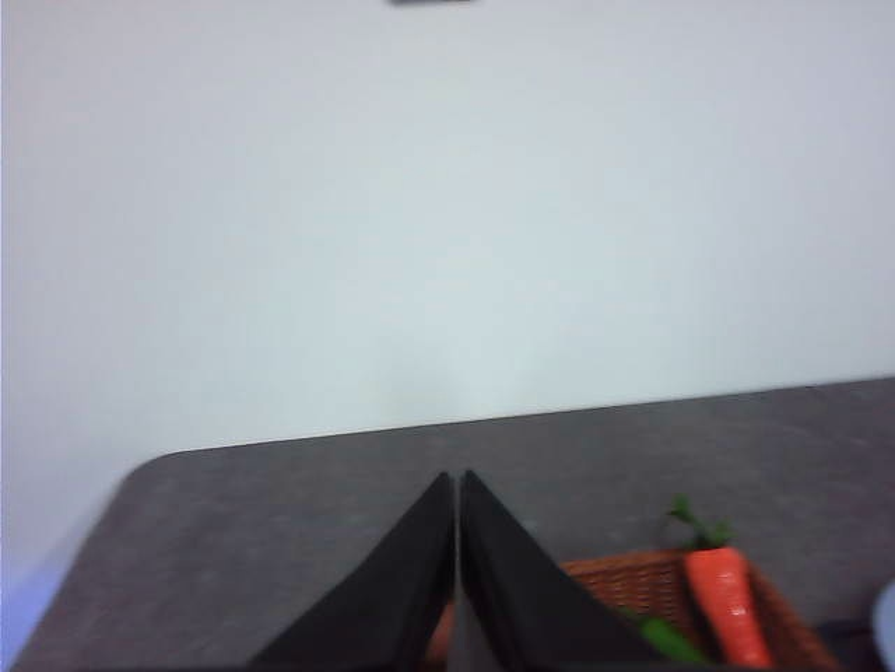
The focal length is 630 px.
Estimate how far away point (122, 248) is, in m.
0.679
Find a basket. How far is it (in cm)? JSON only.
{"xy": [645, 581], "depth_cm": 49.1}
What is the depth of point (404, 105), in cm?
65.7
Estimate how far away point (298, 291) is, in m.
0.717
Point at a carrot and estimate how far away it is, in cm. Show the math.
Pixel: (716, 567)
Opposite edges: (692, 590), (747, 574)
Size in the image = √((747 − 692)² + (590 − 574)²) = 57 px
True size ≈ 4.0 cm
Distance = focal length × true size / size in the image = 630 × 4.0 / 57 = 44.2 cm
